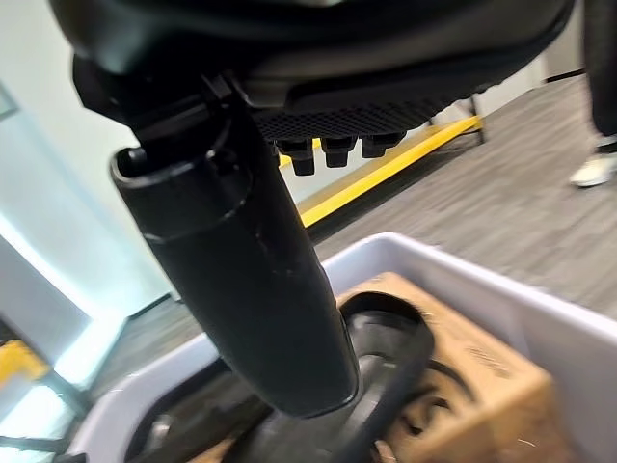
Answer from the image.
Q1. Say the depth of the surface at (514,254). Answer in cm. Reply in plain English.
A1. The camera sees the surface at (514,254) at a depth of 98.9 cm.

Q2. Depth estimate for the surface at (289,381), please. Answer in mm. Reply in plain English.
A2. In this image, the depth of the surface at (289,381) is roughly 71 mm.

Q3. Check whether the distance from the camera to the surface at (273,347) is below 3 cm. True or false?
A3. false

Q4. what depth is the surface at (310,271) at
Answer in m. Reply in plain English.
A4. The z-distance from the camera to the surface at (310,271) is 0.064 m.

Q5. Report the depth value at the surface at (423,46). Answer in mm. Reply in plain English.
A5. The surface at (423,46) is at a depth of 44 mm.

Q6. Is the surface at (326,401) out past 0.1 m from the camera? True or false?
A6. false

